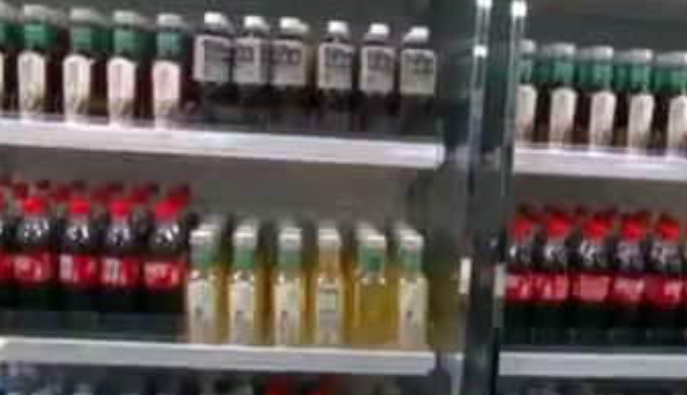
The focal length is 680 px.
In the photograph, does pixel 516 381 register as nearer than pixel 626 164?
No

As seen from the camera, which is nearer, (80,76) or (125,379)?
(80,76)

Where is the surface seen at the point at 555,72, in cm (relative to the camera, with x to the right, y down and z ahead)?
(38.9, -22.7, 124.8)

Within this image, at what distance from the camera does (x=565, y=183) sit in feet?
4.798

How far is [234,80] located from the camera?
1.194m

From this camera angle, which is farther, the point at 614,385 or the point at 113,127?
the point at 614,385

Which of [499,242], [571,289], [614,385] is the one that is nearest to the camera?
[499,242]

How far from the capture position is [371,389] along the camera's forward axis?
1329 mm

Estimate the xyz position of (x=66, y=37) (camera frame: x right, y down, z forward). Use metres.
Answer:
(-0.478, -0.273, 1.187)

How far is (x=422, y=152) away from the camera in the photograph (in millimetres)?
1169

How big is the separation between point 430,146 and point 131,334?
604mm

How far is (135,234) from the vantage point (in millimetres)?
1154

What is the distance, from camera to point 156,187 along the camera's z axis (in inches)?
55.15

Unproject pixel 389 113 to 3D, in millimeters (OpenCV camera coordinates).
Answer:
(84, -149, 1228)

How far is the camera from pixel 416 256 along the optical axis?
3.926 feet

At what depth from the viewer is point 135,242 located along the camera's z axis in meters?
1.151

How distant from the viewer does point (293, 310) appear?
3.829 ft

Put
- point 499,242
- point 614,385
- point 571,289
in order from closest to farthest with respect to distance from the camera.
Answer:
point 499,242
point 571,289
point 614,385

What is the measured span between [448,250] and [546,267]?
0.208m

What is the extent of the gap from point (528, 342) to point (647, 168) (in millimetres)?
382

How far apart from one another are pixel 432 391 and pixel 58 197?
29.87 inches

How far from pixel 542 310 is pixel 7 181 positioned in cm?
111.4

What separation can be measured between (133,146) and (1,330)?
14.89 inches
